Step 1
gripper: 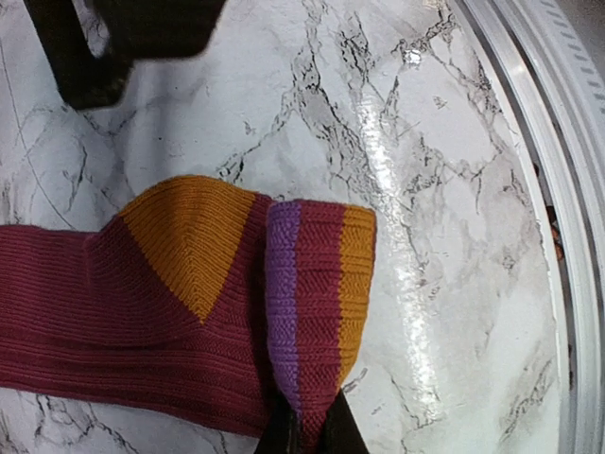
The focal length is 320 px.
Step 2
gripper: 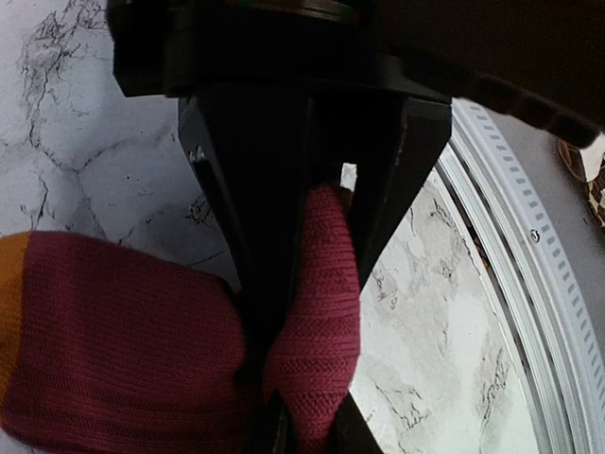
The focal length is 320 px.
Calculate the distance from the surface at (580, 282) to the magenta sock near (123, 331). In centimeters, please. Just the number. 31
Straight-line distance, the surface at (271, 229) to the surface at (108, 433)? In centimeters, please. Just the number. 8
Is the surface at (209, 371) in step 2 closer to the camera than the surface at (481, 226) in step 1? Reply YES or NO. YES
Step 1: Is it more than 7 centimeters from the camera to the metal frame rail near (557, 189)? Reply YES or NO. YES
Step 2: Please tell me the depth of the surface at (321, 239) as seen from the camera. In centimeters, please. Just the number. 9
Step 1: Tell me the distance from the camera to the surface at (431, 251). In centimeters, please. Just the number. 12
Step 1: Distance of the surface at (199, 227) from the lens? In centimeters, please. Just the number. 10
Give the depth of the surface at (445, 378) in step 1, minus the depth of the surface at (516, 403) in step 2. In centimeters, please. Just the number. -2
